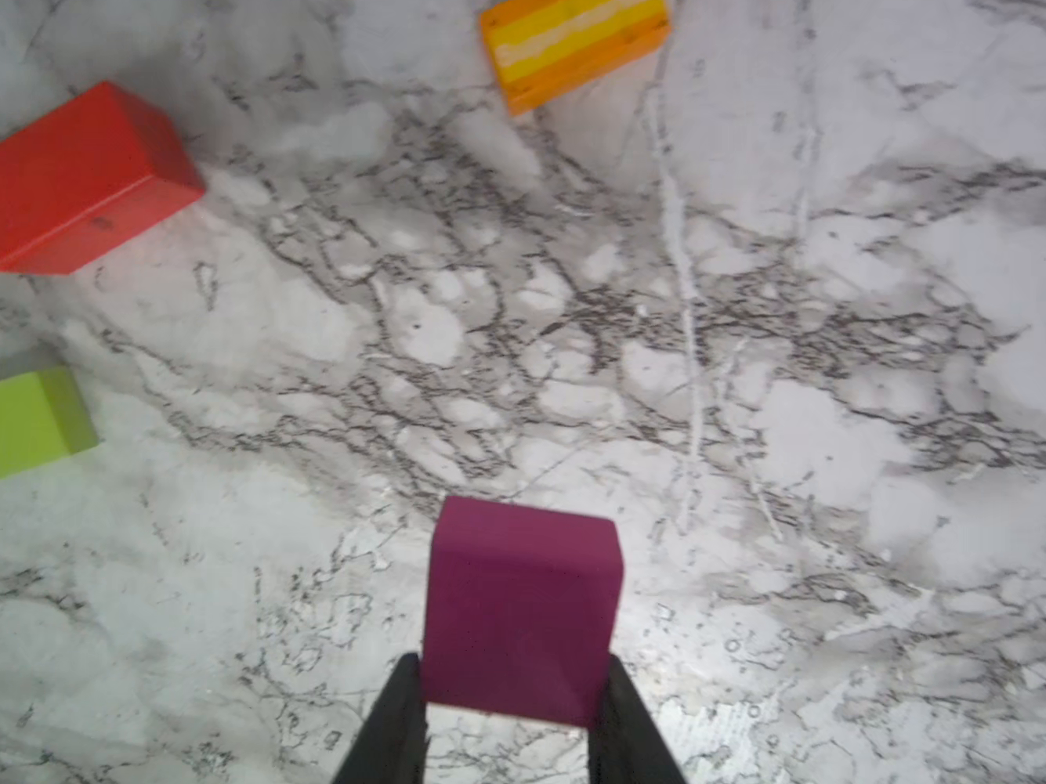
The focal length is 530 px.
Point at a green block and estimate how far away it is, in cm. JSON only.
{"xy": [25, 414], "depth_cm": 18.4}
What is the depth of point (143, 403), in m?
0.20
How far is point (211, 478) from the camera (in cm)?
20.3
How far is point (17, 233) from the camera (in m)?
0.16
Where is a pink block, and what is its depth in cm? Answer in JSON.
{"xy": [526, 568], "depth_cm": 8.0}
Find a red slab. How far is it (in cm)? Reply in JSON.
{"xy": [83, 179], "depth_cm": 15.9}
